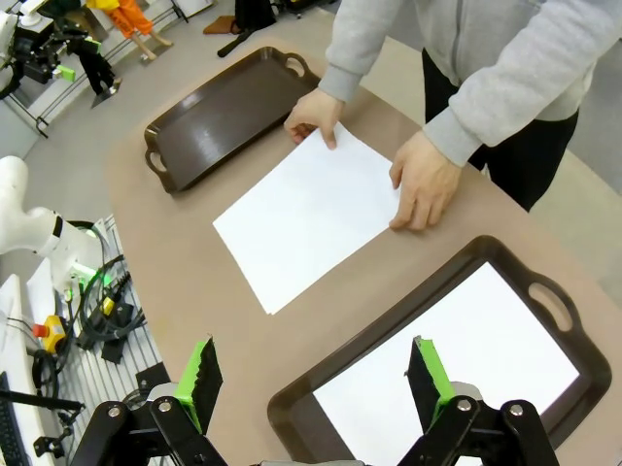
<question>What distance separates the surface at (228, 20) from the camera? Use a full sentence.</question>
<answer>The camera is separated from the surface at (228, 20) by 108.0 inches.</answer>
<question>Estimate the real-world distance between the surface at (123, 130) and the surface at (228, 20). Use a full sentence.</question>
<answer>The vector from the surface at (123, 130) to the surface at (228, 20) has a length of 55.5 inches.</answer>
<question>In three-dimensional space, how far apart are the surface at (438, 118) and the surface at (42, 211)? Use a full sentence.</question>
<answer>The distance from the surface at (438, 118) to the surface at (42, 211) is 33.8 inches.</answer>
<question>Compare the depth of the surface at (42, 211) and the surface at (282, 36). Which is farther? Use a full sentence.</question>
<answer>When the surface at (42, 211) and the surface at (282, 36) are compared by camera distance, the farther is the surface at (282, 36).</answer>
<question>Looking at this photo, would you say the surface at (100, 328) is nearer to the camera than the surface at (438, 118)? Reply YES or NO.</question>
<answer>NO.</answer>
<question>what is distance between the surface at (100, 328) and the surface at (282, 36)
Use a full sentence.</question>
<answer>The distance from the surface at (100, 328) to the surface at (282, 36) is 97.2 inches.</answer>
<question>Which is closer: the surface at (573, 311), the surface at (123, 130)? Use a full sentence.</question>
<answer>The nearer to the camera, of the surface at (573, 311) and the surface at (123, 130), is the surface at (573, 311).</answer>
